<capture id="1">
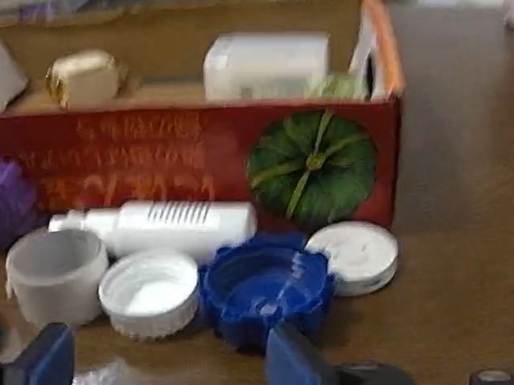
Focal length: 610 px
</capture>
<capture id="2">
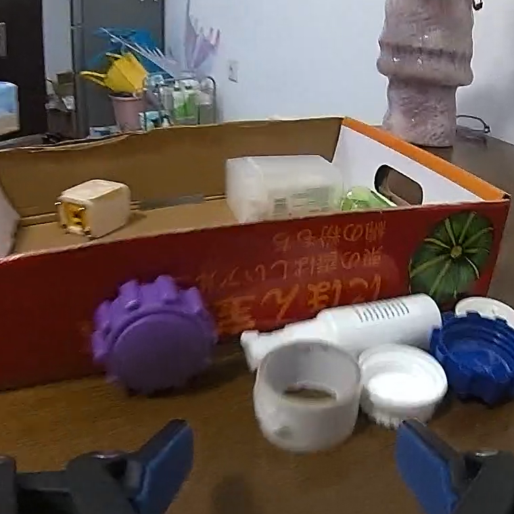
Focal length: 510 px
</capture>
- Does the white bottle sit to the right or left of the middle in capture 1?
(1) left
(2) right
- (1) left
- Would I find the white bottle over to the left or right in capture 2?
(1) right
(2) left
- (1) right
